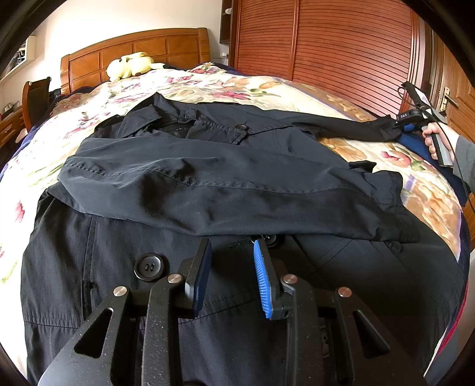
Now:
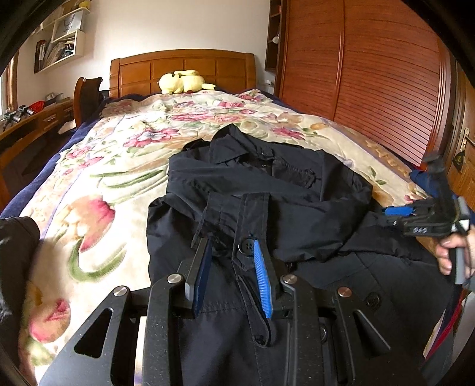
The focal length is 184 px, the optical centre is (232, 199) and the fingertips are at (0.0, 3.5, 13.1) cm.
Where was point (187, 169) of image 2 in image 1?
[85, 151]
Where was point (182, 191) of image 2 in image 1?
[67, 177]
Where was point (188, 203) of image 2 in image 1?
[68, 189]
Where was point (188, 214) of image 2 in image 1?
[68, 202]
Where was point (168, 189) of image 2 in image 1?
[58, 178]
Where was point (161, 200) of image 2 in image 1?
[46, 191]
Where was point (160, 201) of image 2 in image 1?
[46, 192]
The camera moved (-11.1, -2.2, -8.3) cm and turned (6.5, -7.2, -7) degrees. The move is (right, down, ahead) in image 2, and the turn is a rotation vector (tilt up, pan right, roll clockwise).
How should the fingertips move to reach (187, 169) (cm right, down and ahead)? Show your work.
Match in image 1: (85, 151)
Lens distortion: too large to triangulate
Depth ≈ 33.6 cm
Right of the camera ≈ -8.6 cm
Down from the camera ≈ -5.6 cm
From the fingertips = (right, down, depth) - fingertips = (-8.6, -5.6, 33.6) - (0.0, 3.5, 13.1) = (-8.6, -9.1, 20.5) cm
Between the fingers? no
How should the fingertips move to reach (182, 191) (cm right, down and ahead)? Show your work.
Match in image 1: (67, 177)
Lens distortion: too large to triangulate
Depth ≈ 27.6 cm
Right of the camera ≈ -7.8 cm
Down from the camera ≈ -1.2 cm
From the fingertips = (right, down, depth) - fingertips = (-7.8, -1.2, 27.6) - (0.0, 3.5, 13.1) = (-7.8, -4.7, 14.5) cm
Between the fingers? no
